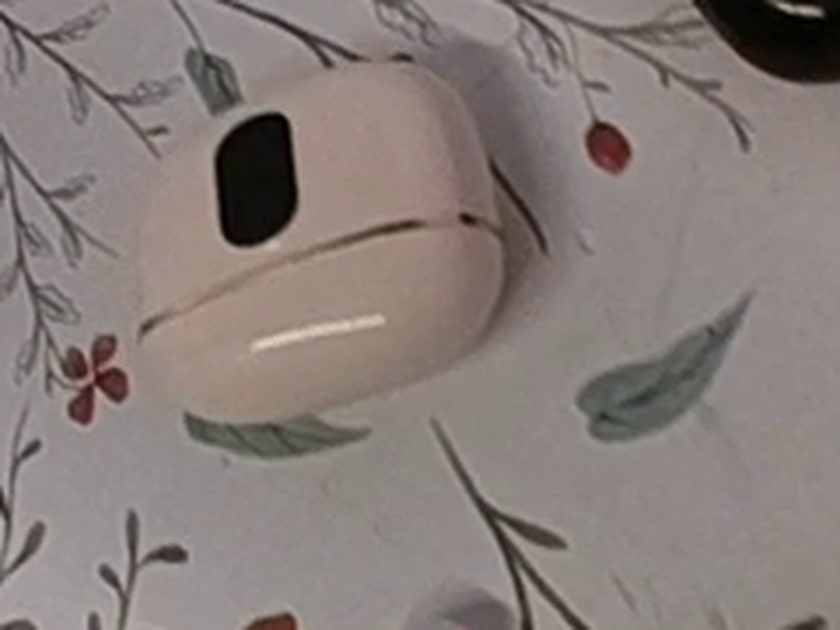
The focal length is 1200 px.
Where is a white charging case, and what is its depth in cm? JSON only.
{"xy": [320, 232], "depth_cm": 14.3}
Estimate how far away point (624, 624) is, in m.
0.15
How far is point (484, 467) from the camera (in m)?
0.16
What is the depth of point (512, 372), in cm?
15.9
